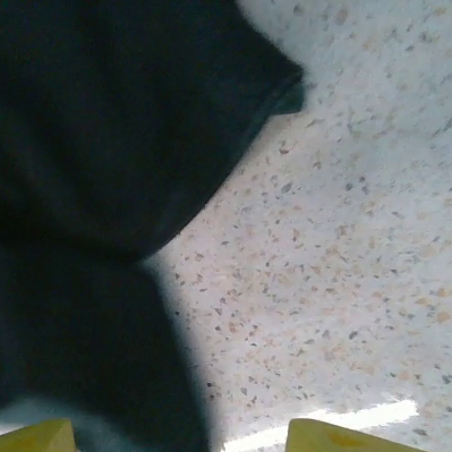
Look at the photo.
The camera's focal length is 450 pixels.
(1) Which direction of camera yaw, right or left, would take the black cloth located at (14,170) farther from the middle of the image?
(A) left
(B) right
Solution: B
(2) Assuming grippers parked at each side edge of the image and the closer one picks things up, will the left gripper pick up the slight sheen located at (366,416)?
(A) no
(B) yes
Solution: A
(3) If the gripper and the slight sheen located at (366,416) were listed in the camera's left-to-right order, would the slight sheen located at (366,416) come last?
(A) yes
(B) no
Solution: A
